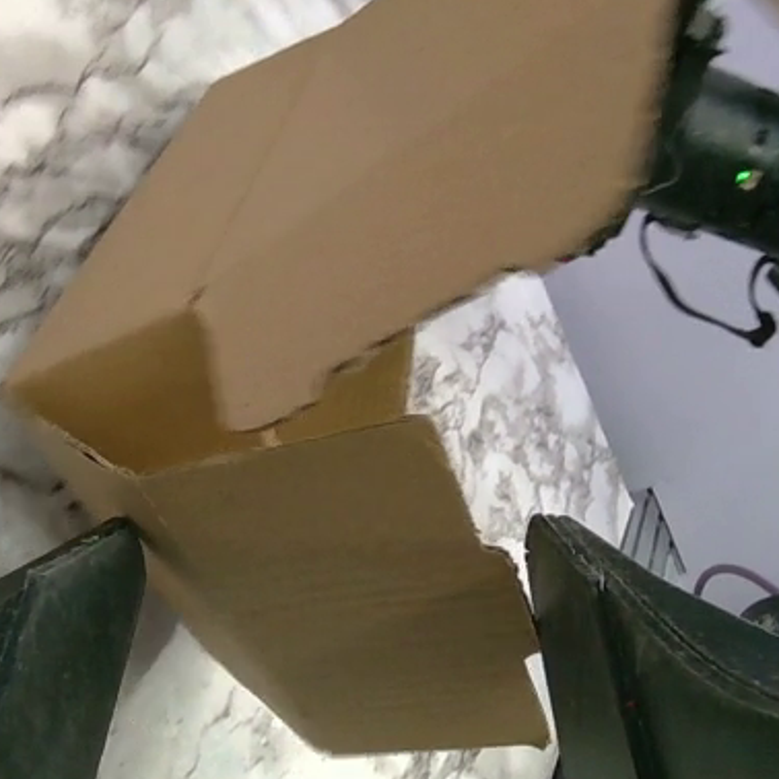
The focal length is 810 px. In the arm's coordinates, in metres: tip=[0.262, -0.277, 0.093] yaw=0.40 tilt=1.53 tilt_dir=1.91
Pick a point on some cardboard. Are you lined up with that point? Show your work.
Cardboard: at (345, 520)
Where the gripper would land if lowered vertically: (47, 633)
Gap right in the picture ≈ -0.013 m, ignoring height (the point only appears right of the landing spot because of the viewpoint)
Gap up in the picture ≈ -0.007 m, ignoring height (the point only appears above the landing spot because of the viewpoint)
Picture right, in the arm's axes = (cos(yaw), sin(yaw)) = (cos(0.40), sin(0.40)) = (0.921, 0.389)
Picture up, in the arm's axes = (-sin(yaw), cos(yaw)) = (-0.389, 0.921)
Move = gap right × picture right + gap up × picture up = -0.013 × (0.921, 0.389) + (-0.007) × (-0.389, 0.921) = (-0.009, -0.012) m
Target = tip + move = (0.262, -0.277) + (-0.009, -0.012) = (0.253, -0.289) m
Length of the move = √((-0.009)² + (-0.012)²) = 0.015 m
Lined up (within 0.02 m)? 0.015 < 0.02, so yes
